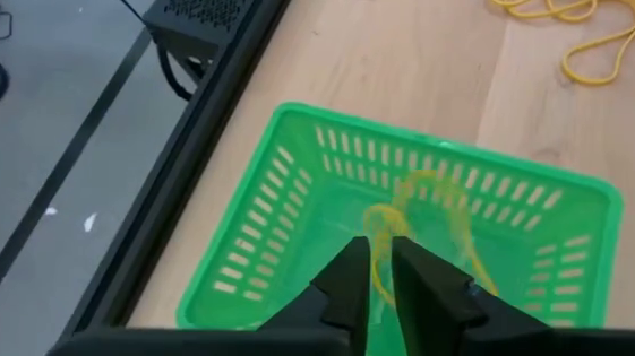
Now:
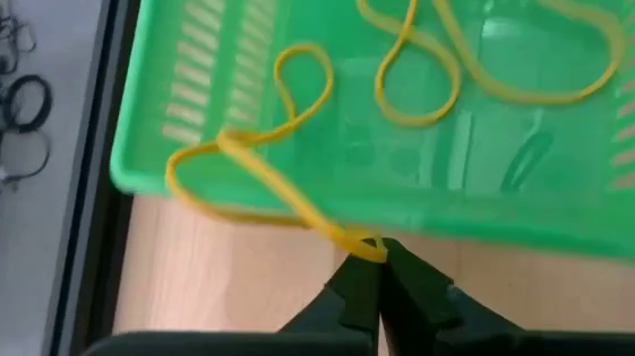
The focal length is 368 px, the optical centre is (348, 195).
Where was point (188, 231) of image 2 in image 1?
hidden
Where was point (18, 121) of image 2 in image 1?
out of view
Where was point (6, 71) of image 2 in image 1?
out of view
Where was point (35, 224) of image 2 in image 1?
out of view
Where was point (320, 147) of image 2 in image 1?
hidden
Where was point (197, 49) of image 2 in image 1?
[249, 236]
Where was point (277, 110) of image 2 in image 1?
[285, 276]
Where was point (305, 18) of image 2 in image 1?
[322, 215]
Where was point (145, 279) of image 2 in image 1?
out of view
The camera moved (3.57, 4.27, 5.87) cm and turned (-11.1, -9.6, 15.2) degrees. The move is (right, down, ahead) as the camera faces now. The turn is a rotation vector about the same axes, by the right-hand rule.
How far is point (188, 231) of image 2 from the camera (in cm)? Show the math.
Match in image 1: hidden, so can't triangulate
Depth: about 16.4 cm
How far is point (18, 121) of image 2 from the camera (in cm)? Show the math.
Match in image 1: out of view, so can't triangulate
Depth: about 164.1 cm
